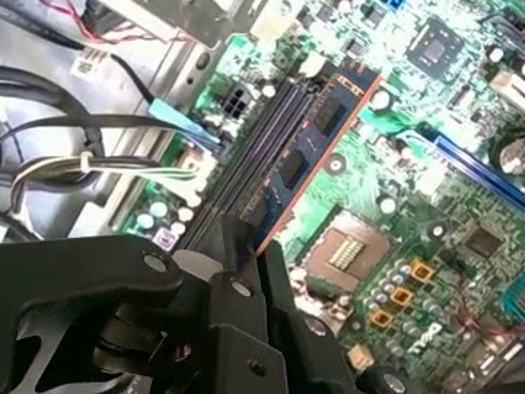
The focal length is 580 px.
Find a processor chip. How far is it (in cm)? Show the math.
Position in the image: (352, 247)
Opposite edges: (326, 281), (368, 225)
Apparent size = √((368 - 326)² + (281 - 225)²) = 70 px
Physical size ≈ 4.0 cm
Distance from the camera = focal length · physical size / apparent size = 580 · 4.0 / 70 = 33.1 cm
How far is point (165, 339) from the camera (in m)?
0.110
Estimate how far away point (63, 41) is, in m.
0.272
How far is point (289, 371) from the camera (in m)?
0.111
